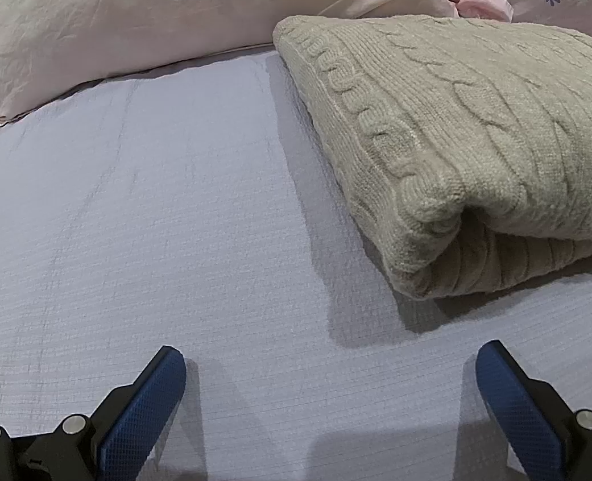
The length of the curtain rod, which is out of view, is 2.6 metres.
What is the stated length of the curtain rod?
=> The stated length of the curtain rod is 2.6 metres.
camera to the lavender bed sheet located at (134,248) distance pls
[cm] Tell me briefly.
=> Approximately 14.9 centimetres.
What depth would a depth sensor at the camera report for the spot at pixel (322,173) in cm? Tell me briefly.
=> 17.0 centimetres from the camera.
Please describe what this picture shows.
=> The picture shows a folded beige cable-knit textile on a pale fabric-covered surface, with a light-coloured cushioned item behind it and two gripper fingers in the foreground.
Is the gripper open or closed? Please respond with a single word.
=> Open
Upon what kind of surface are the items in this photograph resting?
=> The items are resting on a surface covered with a pale lavender-grey sheet.
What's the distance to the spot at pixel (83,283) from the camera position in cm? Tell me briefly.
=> It's about 13.8 centimetres away.
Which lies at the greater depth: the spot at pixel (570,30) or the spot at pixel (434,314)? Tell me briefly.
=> The spot at pixel (570,30) is more distant.
